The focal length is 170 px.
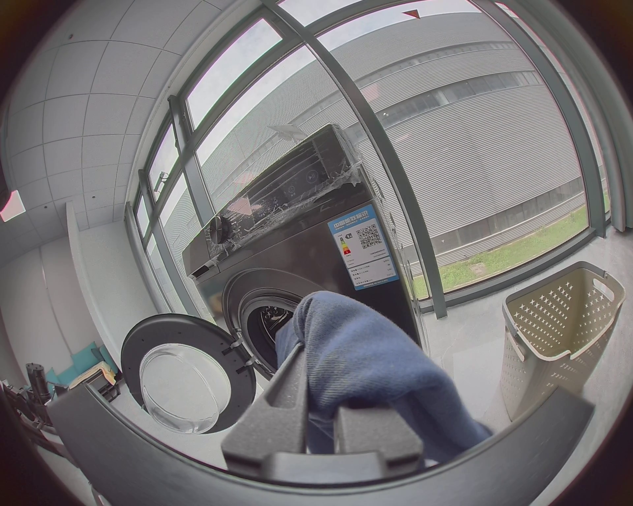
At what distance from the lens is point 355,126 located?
797mm

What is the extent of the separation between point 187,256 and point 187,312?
243.1cm

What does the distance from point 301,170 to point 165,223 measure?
2.810m

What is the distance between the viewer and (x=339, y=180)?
0.667ft

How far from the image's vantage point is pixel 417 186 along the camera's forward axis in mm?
799

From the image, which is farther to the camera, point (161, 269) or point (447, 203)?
point (161, 269)

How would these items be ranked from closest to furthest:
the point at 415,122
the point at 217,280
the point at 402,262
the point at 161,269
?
the point at 402,262
the point at 217,280
the point at 415,122
the point at 161,269

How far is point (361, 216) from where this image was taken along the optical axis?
217 millimetres

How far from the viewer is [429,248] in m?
0.740

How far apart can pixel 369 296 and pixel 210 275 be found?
402mm

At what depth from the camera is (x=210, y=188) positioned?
1405 millimetres

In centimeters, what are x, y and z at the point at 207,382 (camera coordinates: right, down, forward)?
(-30.1, 35.9, 34.6)

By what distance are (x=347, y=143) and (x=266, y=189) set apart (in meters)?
0.142

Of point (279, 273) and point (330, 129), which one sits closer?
point (330, 129)

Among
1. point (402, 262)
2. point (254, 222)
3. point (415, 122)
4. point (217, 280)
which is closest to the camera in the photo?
point (402, 262)

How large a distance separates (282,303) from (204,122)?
6.099 ft

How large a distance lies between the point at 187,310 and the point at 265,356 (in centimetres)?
248.8

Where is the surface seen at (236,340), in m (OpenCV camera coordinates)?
(-0.251, 0.275, 0.468)

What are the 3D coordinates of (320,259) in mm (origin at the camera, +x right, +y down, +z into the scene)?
(5, 11, 259)

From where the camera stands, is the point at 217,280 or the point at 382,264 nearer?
the point at 382,264

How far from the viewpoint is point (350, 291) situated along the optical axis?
0.837 ft

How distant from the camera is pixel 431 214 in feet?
2.671

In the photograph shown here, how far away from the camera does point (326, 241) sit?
24.6cm
